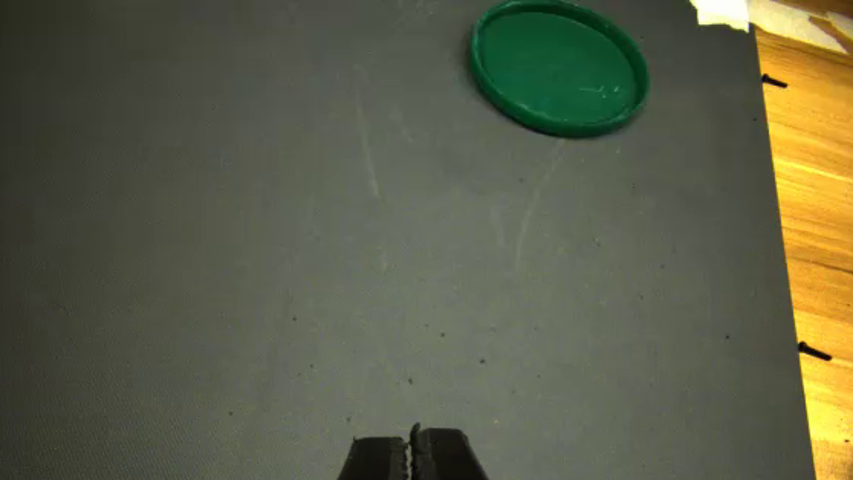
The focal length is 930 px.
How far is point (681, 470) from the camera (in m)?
0.311
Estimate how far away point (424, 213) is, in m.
0.338
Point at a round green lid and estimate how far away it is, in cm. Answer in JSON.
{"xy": [552, 61], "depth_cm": 39.9}
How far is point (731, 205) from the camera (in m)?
0.372
